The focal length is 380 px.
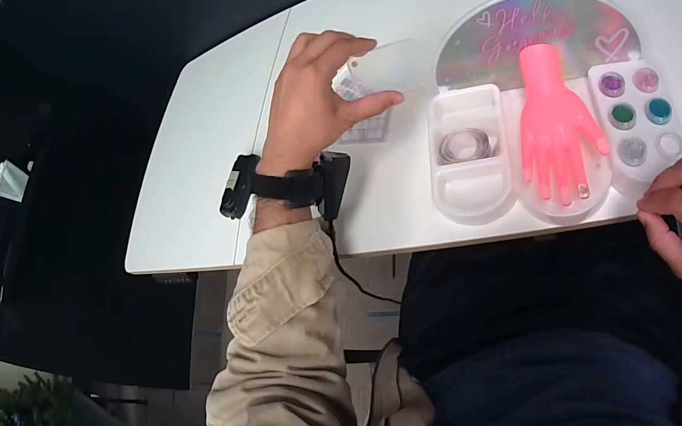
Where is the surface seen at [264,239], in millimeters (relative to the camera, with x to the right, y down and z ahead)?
(-74, 26, 363)

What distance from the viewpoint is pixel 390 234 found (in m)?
0.458

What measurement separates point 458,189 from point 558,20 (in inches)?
8.56

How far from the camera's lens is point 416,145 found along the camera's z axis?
0.486 metres

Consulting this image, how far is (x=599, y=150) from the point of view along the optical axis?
0.985 feet

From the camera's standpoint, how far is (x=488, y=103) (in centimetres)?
40.1

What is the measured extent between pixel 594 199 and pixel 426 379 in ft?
0.901

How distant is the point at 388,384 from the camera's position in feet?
1.380

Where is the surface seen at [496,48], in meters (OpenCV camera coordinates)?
(0.160, -0.175, 0.353)

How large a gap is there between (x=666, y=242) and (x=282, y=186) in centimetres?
34.7

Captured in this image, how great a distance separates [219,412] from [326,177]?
27.3cm

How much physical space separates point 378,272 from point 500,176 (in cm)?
93.2

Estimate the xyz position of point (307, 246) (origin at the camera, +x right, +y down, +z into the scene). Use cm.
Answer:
(-3.3, 3.2, 37.5)

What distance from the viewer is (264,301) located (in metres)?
0.352

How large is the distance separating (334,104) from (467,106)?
0.551 ft

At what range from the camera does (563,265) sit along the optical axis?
1.335 ft

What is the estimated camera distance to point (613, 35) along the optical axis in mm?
295

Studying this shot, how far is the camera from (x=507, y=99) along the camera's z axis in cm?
40.6
